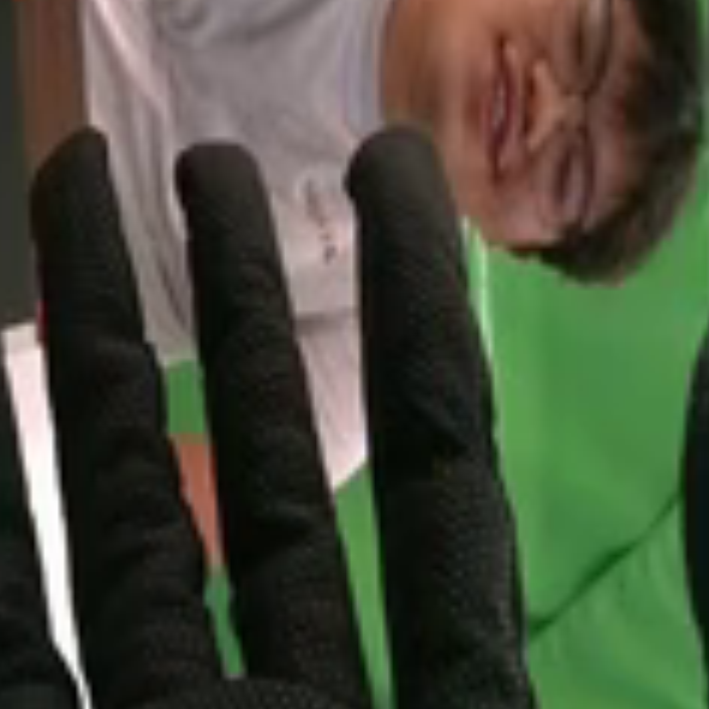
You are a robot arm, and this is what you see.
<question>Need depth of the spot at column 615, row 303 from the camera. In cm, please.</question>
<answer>170.8 cm</answer>
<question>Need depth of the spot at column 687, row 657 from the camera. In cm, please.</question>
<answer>173.2 cm</answer>
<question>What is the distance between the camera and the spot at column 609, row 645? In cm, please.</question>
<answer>172.1 cm</answer>
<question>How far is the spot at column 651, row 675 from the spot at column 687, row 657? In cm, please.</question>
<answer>8.2 cm</answer>
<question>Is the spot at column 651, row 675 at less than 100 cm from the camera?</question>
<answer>Nope</answer>
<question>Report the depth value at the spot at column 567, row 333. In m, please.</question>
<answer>1.691 m</answer>
